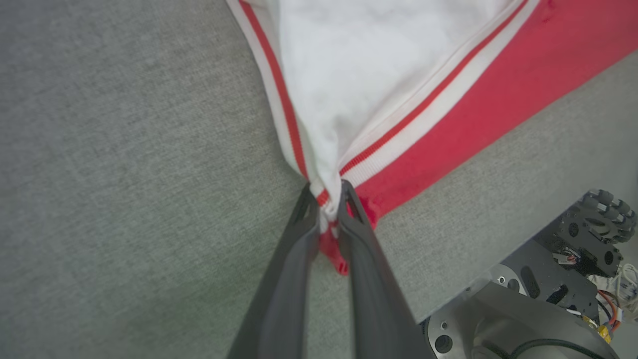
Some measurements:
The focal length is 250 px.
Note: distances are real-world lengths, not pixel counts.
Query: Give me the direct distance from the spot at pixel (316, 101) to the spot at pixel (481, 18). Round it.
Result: ~4 inches
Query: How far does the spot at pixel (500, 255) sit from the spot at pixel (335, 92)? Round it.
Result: ~6 inches
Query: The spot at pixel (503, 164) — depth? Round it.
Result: ~5 inches
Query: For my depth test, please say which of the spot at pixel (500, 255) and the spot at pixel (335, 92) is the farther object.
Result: the spot at pixel (500, 255)
